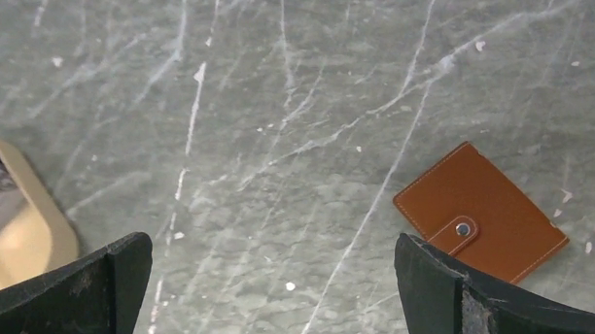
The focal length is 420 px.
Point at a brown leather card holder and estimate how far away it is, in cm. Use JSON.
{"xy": [475, 217], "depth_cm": 31.8}
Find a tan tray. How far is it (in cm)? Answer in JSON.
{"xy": [35, 247], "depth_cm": 40.7}
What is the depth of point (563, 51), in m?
0.354
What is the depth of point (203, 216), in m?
0.383
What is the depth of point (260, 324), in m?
0.346
